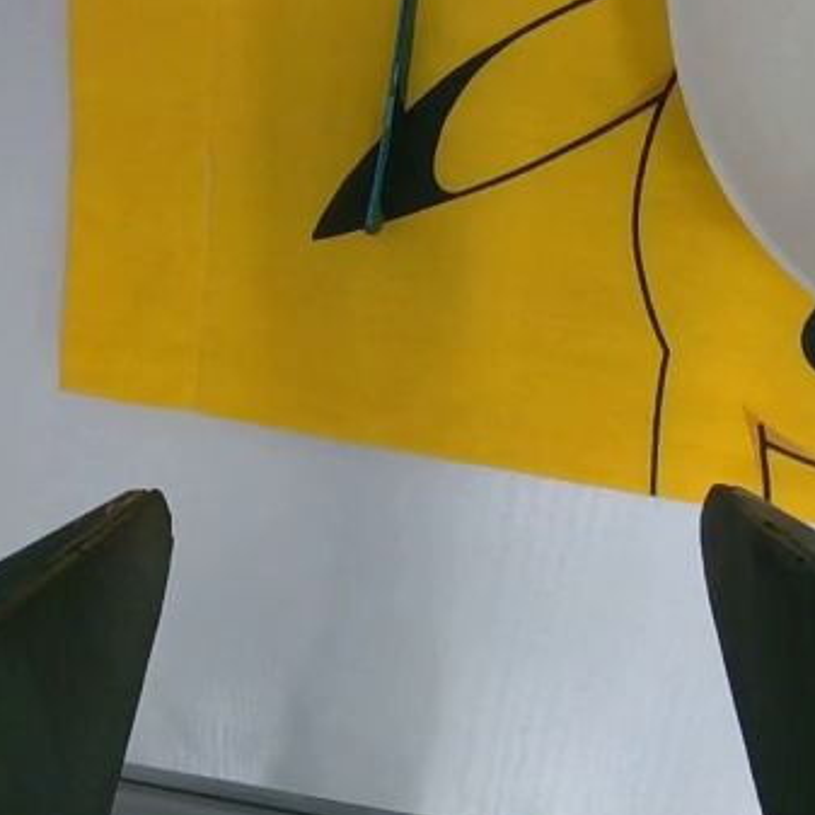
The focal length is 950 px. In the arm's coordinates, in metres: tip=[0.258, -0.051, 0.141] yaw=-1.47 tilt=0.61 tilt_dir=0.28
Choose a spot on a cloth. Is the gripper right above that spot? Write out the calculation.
Cloth: at (567, 313)
Where the gripper would land: (492, 337)
Gap right in the image ~ 0.021 m
Gap up in the image ~ 0.007 m
Image right, in the arm's axes = (cos(yaw), sin(yaw)) = (cos(-1.47), sin(-1.47)) = (0.101, -0.995)
Image up, in the arm's axes = (-sin(yaw), cos(yaw)) = (0.995, 0.101)
Move = gap right * image right + gap up * image up = 0.021 * (0.101, -0.995) + 0.007 * (0.995, 0.101) = (0.009, -0.020) m
Goal = tip + move = (0.258, -0.051) + (0.009, -0.020) = (0.267, -0.071) m
Distance to move = sqrt(0.009**2 + (-0.020)**2) = 0.022 m
Lined up (within 0.02 m)? 0.022 >= 0.02, so no
